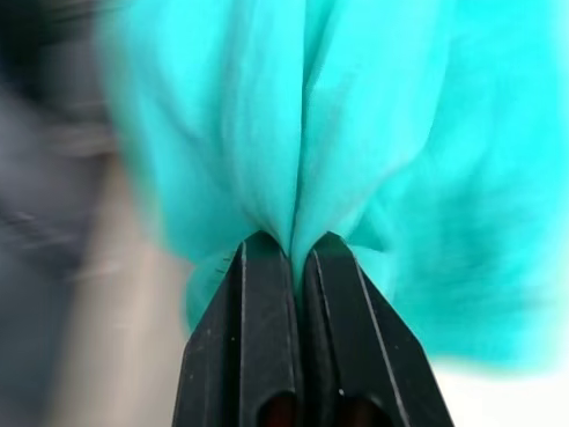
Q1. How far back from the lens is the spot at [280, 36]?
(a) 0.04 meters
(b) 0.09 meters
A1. (b) 0.09 meters

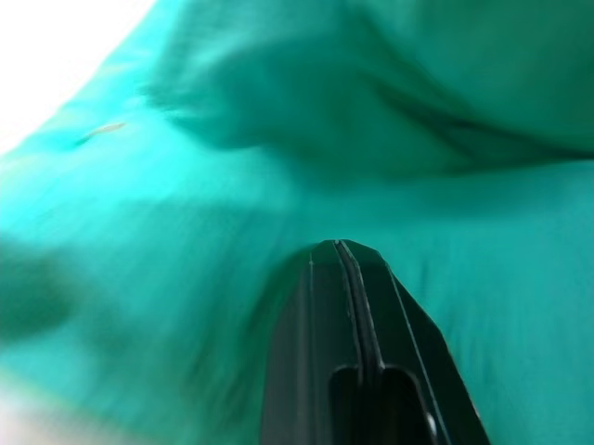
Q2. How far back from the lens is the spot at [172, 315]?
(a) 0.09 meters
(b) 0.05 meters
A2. (a) 0.09 meters

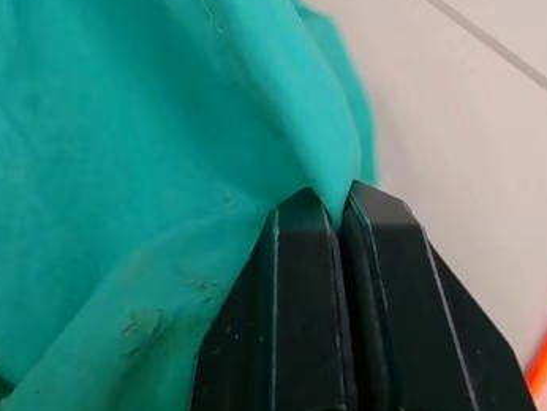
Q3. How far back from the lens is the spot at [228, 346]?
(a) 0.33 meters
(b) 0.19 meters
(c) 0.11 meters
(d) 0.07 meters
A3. (d) 0.07 meters

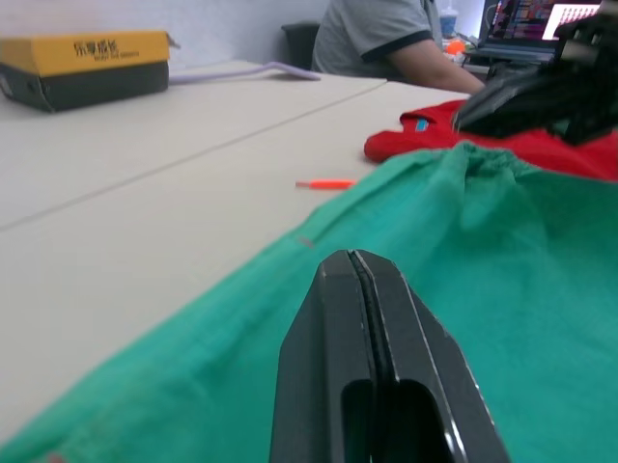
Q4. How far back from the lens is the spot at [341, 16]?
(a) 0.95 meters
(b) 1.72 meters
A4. (a) 0.95 meters

